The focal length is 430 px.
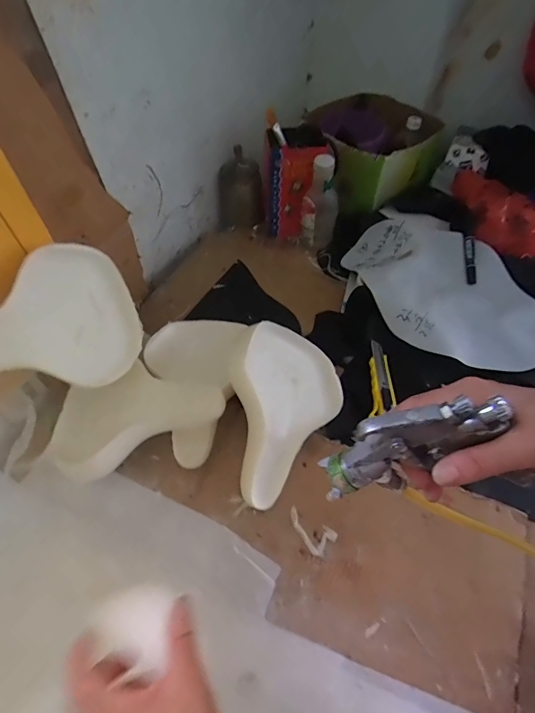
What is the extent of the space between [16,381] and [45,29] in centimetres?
45.9

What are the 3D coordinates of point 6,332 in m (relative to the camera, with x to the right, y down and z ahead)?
(-0.312, -0.029, 0.509)

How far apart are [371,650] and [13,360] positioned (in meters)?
0.548

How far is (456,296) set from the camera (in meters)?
0.775

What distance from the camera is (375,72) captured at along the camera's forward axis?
101.2cm

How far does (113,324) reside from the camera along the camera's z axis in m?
0.588

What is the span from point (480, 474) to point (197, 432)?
1.305 feet

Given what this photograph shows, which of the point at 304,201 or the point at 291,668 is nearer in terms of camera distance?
the point at 291,668

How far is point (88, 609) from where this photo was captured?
20.23 inches

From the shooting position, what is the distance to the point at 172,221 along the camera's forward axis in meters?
0.864

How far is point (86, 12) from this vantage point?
1.781 ft

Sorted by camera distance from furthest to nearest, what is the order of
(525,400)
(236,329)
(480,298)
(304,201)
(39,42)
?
(304,201) → (480,298) → (236,329) → (39,42) → (525,400)

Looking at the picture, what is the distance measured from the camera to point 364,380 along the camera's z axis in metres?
0.705

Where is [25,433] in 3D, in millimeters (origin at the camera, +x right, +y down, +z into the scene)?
(-374, 119, 660)

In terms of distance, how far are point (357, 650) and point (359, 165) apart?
0.809 metres

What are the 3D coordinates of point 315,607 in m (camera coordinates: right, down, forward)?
(0.059, 0.308, 0.522)

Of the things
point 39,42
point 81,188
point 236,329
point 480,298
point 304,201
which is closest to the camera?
point 39,42

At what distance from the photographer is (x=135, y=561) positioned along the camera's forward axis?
0.539 m

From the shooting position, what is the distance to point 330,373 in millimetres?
668

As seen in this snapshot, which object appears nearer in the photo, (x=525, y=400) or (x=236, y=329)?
(x=525, y=400)

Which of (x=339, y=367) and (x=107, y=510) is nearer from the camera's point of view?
(x=107, y=510)

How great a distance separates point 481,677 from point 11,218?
768mm

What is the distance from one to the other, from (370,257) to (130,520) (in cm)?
63.3
